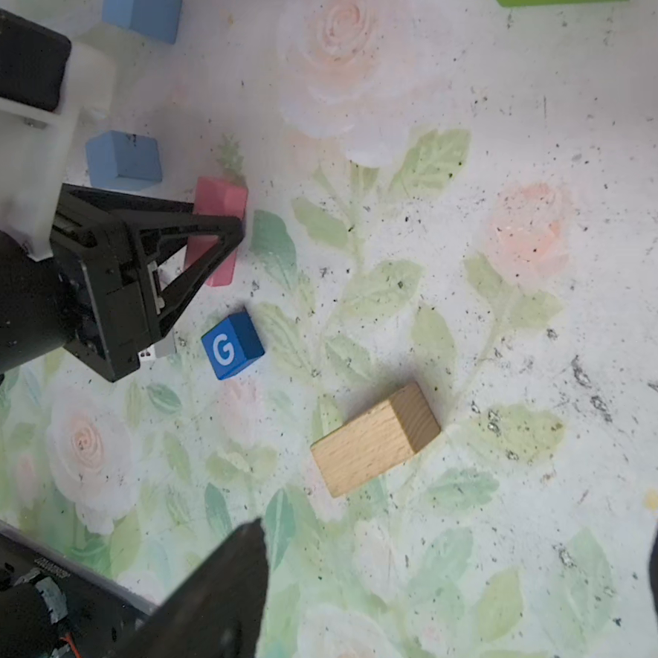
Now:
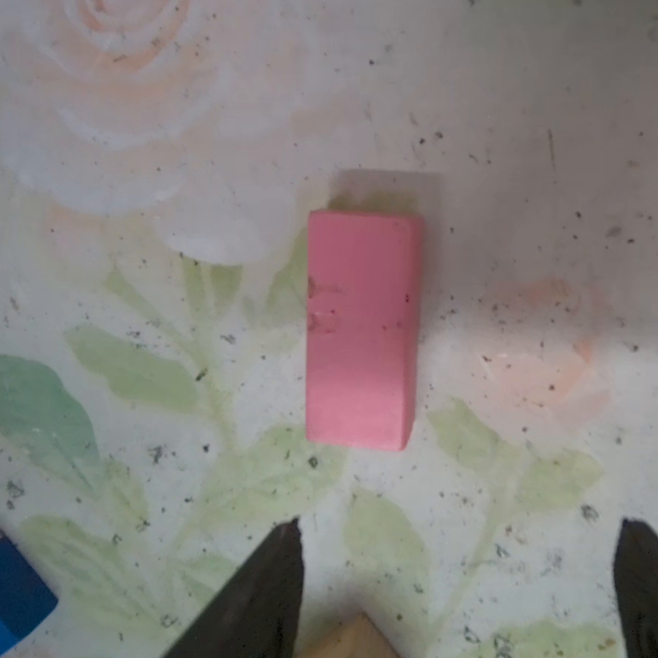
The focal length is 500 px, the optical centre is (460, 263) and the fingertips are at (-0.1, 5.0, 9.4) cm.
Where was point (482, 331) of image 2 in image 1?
[498, 213]
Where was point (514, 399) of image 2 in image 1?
[513, 256]
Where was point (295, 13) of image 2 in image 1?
[420, 35]
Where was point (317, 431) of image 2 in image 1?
[404, 266]
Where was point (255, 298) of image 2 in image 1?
[383, 186]
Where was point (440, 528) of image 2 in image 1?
[464, 333]
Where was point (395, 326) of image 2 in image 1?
[452, 207]
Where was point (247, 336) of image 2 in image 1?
[376, 207]
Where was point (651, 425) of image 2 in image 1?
[592, 279]
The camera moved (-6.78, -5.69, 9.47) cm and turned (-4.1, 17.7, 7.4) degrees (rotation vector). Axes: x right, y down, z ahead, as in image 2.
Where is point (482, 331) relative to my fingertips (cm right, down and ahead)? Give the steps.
Match in image 1: (498, 213)
Lens distortion: small
Corrected for the turn = (498, 213) rotated by (4.1, -17.7, -7.4) degrees = (332, 180)
Shift in y = 180 - 331 = -151 px
Pixels from centre = 180 - 263 = -83 px
Depth = (focal length · move down - pixels from centre · move ahead) / shift = (500 · (-5.69) - (-83) · 9.47) / (-151) = (-2845 - (-786.01)) / (-151) = -2058.99 / (-151) = 13.6 cm
Right of the camera = (x - centre x) · depth / focal length = (482 - 460) · 13.6 / 500 = 0.6 cm
Down from the camera = (y - centre y) · depth / focal length = (331 - 263) · 13.6 / 500 = 1.8 cm
Offset = (right, down, depth) - fingertips = (0.6, 1.8, 13.6) - (-0.1, 5.0, 9.4) = (0.7, -3.2, 4.2) cm
Between the fingers? no
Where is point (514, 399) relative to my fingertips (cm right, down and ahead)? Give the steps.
Match in image 1: (513, 256)
Lens distortion: small
Corrected for the turn = (513, 256) rotated by (4.1, -17.7, -7.4) degrees = (353, 223)
Shift in y = 223 - 399 = -176 px
Pixels from centre = 223 - 263 = -40 px
Depth = (focal length · move down - pixels from centre · move ahead) / shift = (500 · (-5.69) - (-40) · 9.47) / (-176) = (-2845 - (-378.8)) / (-176) = -2466.2 / (-176) = 14.0 cm
Right of the camera ≈ 1.5 cm
Down from the camera ≈ 3.5 cm
Offset = (right, down, depth) - fingertips = (1.5, 3.5, 14.0) - (-0.1, 5.0, 9.4) = (1.6, -1.5, 4.6) cm
Between the fingers? no
